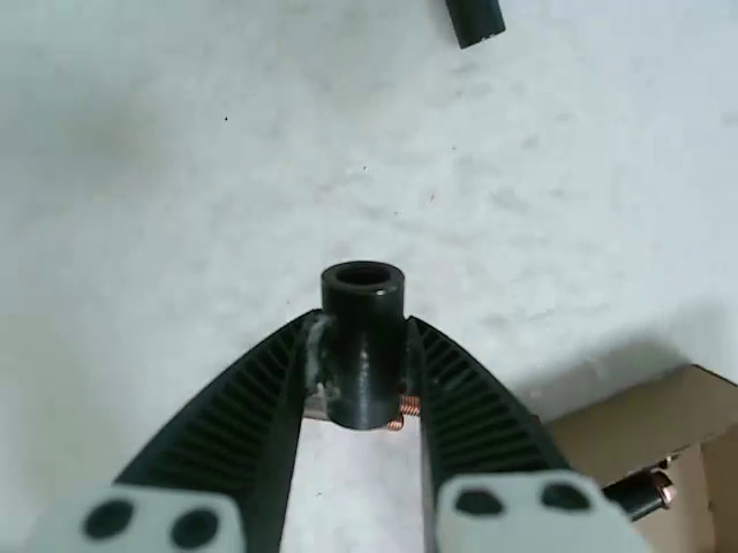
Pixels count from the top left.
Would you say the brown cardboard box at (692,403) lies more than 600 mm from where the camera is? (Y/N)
N
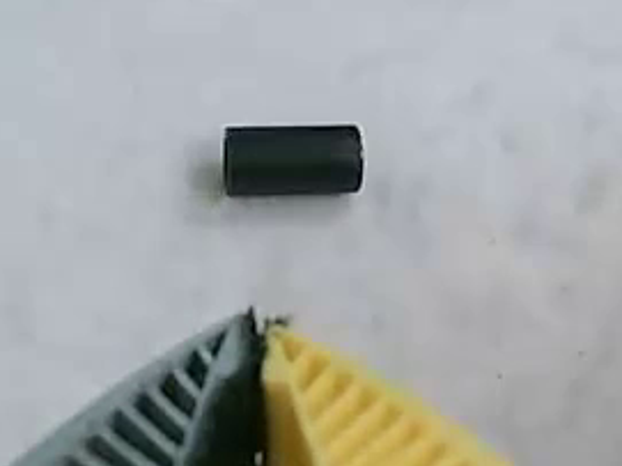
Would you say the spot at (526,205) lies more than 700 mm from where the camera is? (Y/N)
N
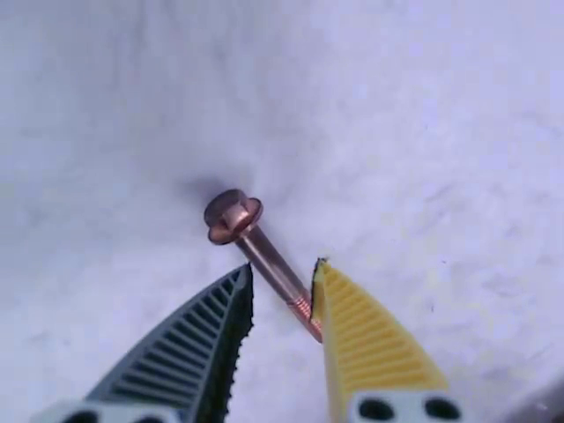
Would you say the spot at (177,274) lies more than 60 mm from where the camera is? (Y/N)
Y
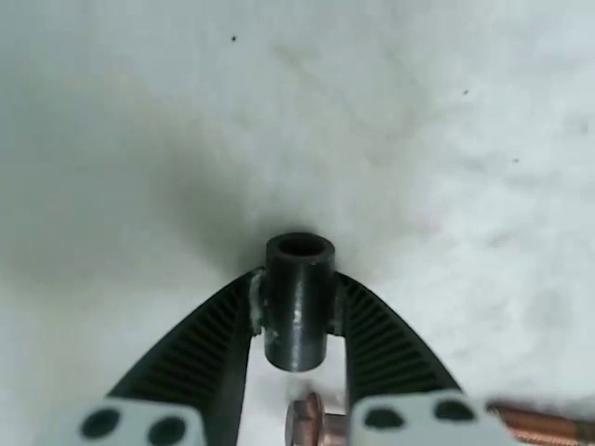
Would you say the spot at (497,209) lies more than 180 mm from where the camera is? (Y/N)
N
